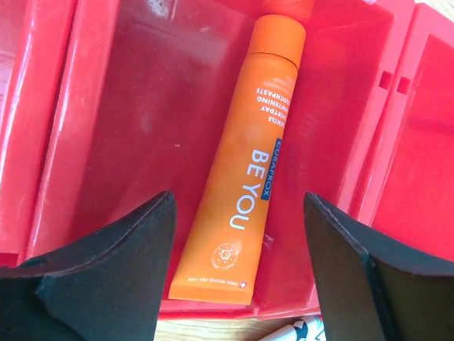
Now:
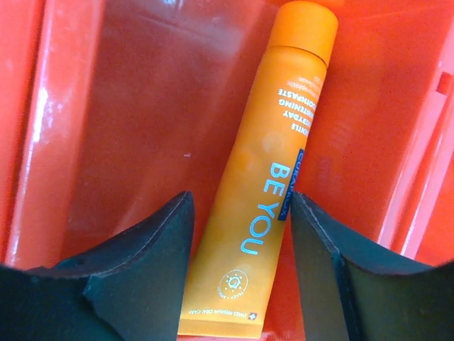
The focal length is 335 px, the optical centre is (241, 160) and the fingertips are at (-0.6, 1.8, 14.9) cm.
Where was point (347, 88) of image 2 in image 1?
[314, 87]
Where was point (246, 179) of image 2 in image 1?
[232, 164]
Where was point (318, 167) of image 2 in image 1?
[289, 152]
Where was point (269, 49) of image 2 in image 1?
[249, 55]
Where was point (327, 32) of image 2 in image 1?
[297, 40]
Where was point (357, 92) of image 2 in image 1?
[322, 90]
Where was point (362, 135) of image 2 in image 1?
[325, 125]
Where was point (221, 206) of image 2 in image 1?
[211, 187]
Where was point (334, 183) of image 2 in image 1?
[303, 166]
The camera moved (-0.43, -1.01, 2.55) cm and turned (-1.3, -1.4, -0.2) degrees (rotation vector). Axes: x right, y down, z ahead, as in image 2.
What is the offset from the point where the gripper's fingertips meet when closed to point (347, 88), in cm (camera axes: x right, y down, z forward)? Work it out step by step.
Match in image 1: (314, 87)
Lens distortion: small
With the camera's turn undone = (314, 87) rotated by (1.3, 1.4, 0.2) degrees = (323, 79)
Shift in x = 323 - 347 = -24 px
Pixels from centre = 323 - 241 = 82 px
Depth = (focal length * move right - pixels from centre * move ahead) / shift = (335 * (-0.43) - 82 * 2.55) / (-24) = (-144.05 - 209.1) / (-24) = -353.15 / (-24) = 14.7 cm
Right of the camera = (x - centre x) * depth / focal length = (347 - 241) * 14.7 / 335 = 4.7 cm
Down from the camera = (y - centre y) * depth / focal length = (88 - 160) * 14.7 / 335 = -3.2 cm
From the fingertips = (right, down, depth) - fingertips = (4.7, -3.2, 14.7) - (-0.6, 1.8, 14.9) = (5.3, -5.0, -0.2) cm
Would closing now pinch that exact spot? no
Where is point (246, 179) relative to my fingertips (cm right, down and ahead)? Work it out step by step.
Match in image 1: (232, 164)
Lens distortion: small
With the camera's turn undone = (232, 164) rotated by (1.3, 1.4, 0.2) degrees = (240, 156)
Shift in y = 156 - 179 = -23 px
Pixels from centre = 156 - 160 = -4 px
Depth = (focal length * move down - pixels from centre * move ahead) / shift = (335 * (-1.01) - (-4) * 2.55) / (-23) = (-338.35 - (-10.2)) / (-23) = -328.15 / (-23) = 14.3 cm
Right of the camera = (x - centre x) * depth / focal length = (246 - 241) * 14.3 / 335 = 0.2 cm
Down from the camera = (y - centre y) * depth / focal length = (179 - 160) * 14.3 / 335 = 0.8 cm
From the fingertips = (right, down, depth) - fingertips = (0.2, 0.8, 14.3) - (-0.6, 1.8, 14.9) = (0.8, -1.0, -0.6) cm
Would closing now pinch that exact spot? maybe
